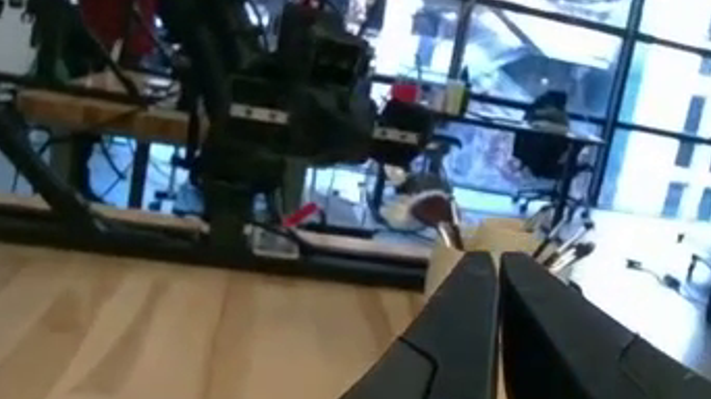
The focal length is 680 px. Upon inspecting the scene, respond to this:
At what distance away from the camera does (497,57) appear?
4.653 meters

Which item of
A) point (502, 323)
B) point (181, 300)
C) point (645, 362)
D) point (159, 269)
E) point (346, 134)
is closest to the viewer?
point (645, 362)

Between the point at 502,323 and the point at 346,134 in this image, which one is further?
the point at 346,134

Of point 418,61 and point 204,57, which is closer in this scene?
point 204,57

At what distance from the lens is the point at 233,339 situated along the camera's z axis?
2.007 ft

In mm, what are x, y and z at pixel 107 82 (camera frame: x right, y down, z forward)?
(-694, -336, 2006)

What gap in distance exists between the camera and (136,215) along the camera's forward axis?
2.894ft

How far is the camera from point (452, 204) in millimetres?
716

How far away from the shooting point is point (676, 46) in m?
4.733

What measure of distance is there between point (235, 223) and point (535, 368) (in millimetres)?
712

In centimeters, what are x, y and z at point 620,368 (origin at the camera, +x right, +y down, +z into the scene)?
(2.7, 1.7, 6.6)

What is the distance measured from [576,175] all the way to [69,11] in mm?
3754

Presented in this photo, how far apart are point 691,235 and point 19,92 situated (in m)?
4.255

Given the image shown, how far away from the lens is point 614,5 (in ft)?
15.211

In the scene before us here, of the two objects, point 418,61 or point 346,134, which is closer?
point 346,134

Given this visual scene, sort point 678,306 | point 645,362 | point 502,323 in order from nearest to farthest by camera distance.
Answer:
1. point 645,362
2. point 502,323
3. point 678,306

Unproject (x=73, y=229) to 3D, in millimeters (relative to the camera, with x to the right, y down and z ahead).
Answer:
(-292, 31, 756)

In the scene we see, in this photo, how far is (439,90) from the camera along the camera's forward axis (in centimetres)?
422.7

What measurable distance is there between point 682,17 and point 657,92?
0.584 meters

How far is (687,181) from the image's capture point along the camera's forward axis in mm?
4898

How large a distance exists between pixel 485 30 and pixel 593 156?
1221 mm

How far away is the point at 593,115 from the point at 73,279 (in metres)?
4.621

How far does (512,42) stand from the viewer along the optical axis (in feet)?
15.219
